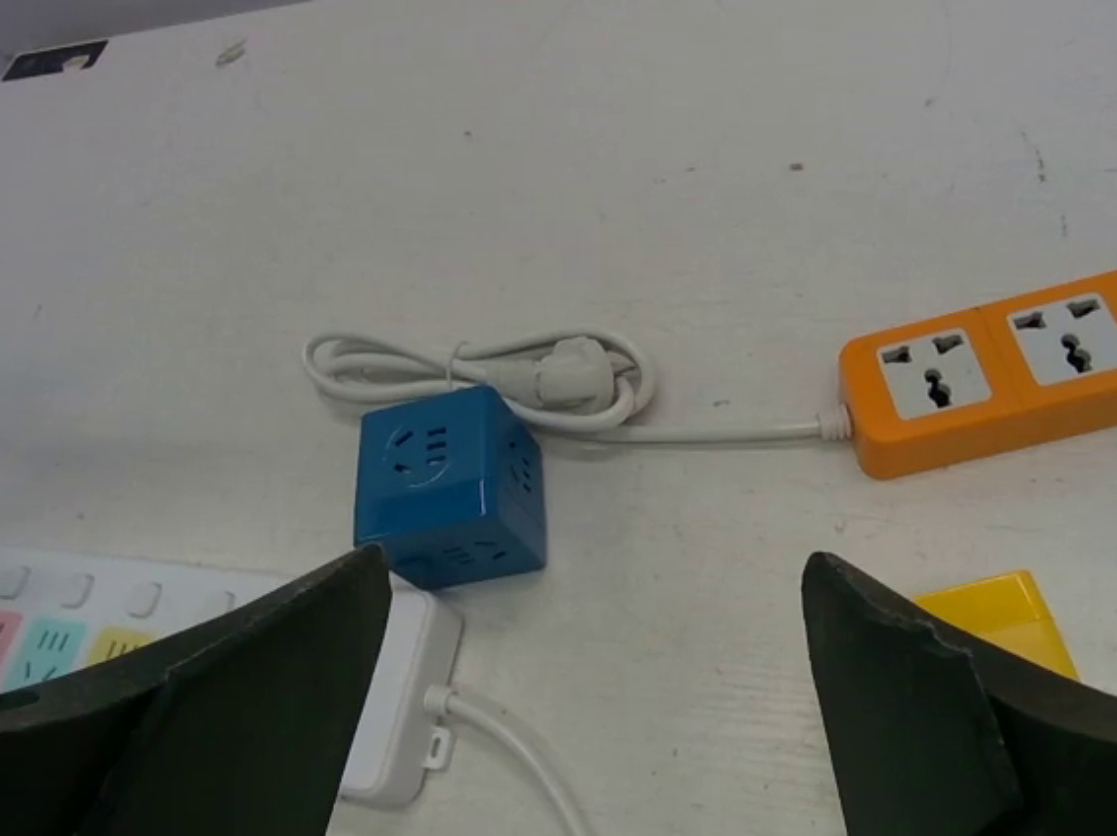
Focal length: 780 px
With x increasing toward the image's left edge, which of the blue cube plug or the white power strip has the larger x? the white power strip
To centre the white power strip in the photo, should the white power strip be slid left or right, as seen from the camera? right
